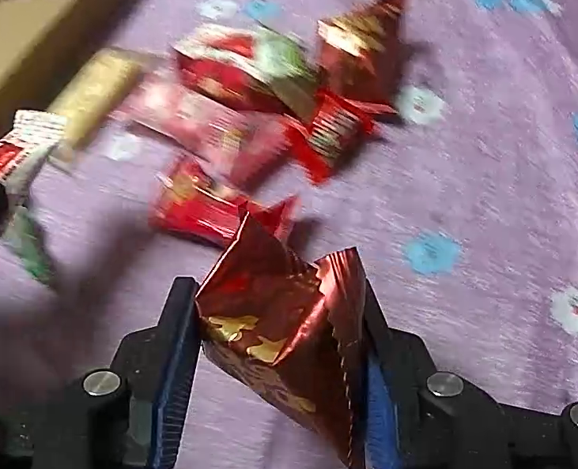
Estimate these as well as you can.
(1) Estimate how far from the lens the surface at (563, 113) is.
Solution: 186 mm
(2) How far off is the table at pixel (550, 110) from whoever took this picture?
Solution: 190 mm
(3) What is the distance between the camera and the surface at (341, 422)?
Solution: 91 mm
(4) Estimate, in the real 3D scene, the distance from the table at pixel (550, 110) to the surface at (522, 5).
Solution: 60 mm
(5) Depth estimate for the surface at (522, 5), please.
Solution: 204 mm
